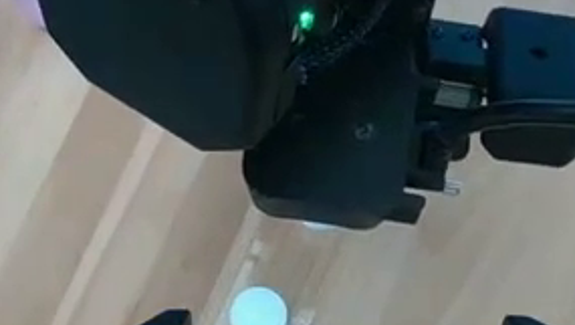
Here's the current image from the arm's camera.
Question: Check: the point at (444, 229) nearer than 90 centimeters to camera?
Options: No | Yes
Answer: Yes

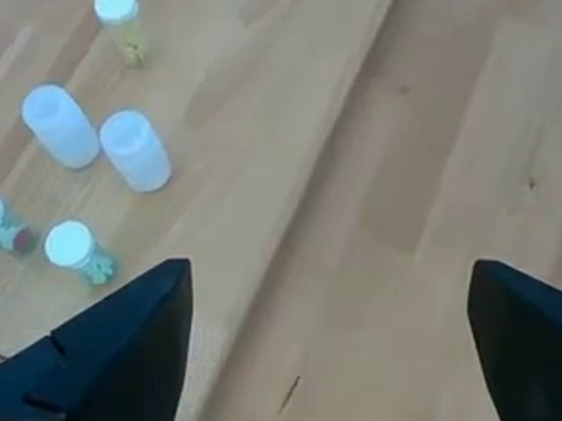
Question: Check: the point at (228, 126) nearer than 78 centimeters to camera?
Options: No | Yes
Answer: Yes

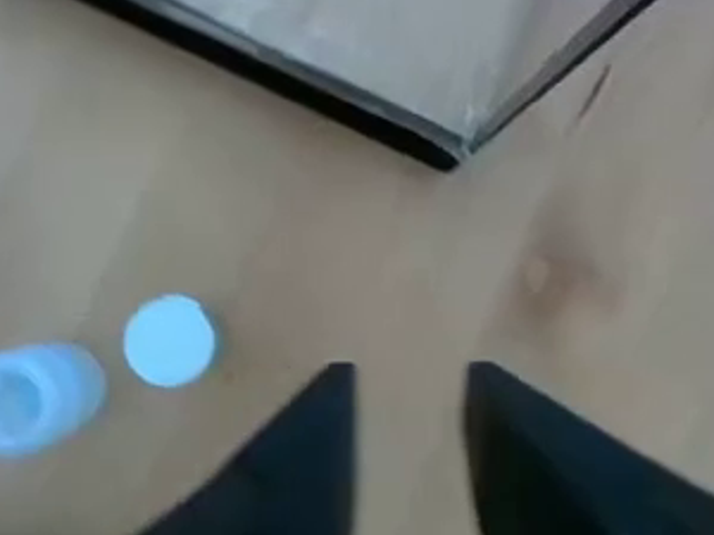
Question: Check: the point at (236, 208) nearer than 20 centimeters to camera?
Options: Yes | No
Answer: No

